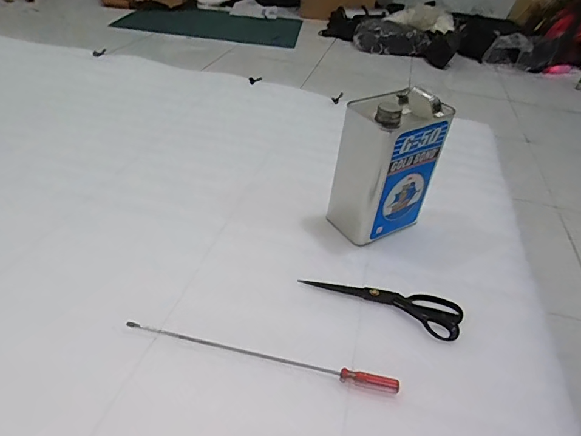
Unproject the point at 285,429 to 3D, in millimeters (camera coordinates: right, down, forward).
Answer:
(-5, 236, 482)

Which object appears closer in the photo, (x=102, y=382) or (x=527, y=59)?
(x=102, y=382)

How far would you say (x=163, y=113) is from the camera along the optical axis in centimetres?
105.6

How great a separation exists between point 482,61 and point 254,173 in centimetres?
157.7

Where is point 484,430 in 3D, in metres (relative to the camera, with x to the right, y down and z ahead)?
(0.228, 0.250, 0.508)

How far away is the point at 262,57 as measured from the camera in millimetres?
1787

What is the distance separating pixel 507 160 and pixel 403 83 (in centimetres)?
75.7

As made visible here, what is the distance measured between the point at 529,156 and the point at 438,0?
5.314ft

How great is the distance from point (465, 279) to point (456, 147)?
1.446 ft

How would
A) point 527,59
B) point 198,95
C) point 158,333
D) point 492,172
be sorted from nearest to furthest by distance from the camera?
point 158,333, point 492,172, point 198,95, point 527,59

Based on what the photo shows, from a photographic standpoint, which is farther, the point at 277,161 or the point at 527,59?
the point at 527,59

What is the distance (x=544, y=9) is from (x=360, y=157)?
2.060m

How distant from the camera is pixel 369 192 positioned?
0.744 m

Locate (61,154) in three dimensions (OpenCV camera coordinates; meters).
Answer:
(-0.469, -0.130, 0.881)

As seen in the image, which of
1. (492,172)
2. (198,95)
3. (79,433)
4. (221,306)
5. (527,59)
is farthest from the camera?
(527,59)

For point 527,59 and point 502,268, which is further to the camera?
point 527,59

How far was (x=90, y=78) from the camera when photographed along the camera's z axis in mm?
1199

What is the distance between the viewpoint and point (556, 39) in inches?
85.19

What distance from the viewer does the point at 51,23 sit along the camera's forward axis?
7.231 ft

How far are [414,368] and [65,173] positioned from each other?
71.0 centimetres

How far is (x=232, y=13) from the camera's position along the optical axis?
2.409 m

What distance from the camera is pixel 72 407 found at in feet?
1.636

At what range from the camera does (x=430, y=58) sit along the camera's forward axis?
6.360 feet
